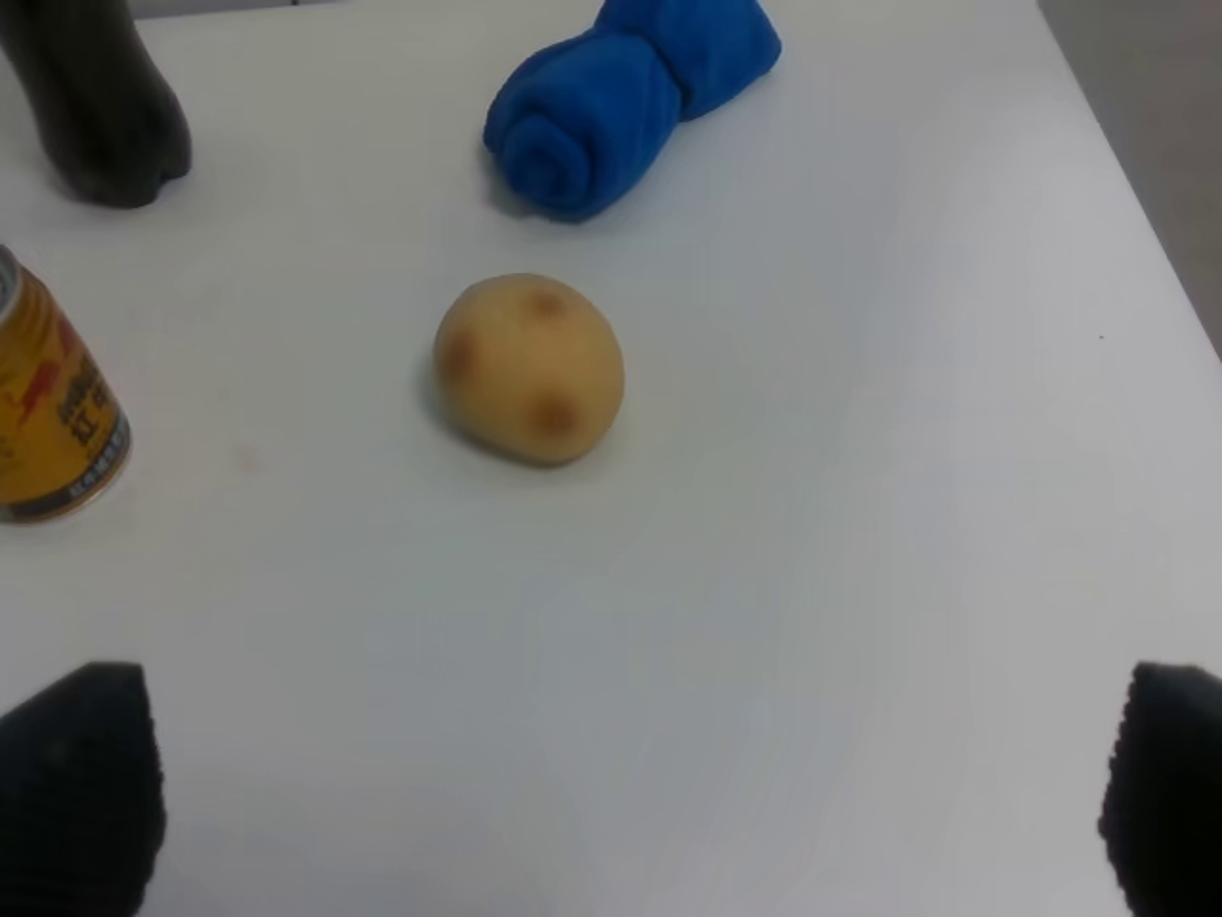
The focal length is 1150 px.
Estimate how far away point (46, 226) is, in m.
0.52
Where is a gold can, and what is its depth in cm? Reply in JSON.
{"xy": [48, 411], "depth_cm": 39.4}
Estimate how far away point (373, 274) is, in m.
0.50
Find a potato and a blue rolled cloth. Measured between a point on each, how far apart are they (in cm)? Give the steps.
Potato: pixel (531, 369), depth ≈ 40.7 cm
Blue rolled cloth: pixel (621, 94), depth ≈ 49.2 cm
Gap across the image ≈ 12.8 cm
Depth gap = 49.2 - 40.7 = 8.5 cm
Distance = √(gap across the image² + depth gap²) = √(12.8² + 8.5²) = 15.4 cm
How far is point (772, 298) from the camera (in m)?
0.49
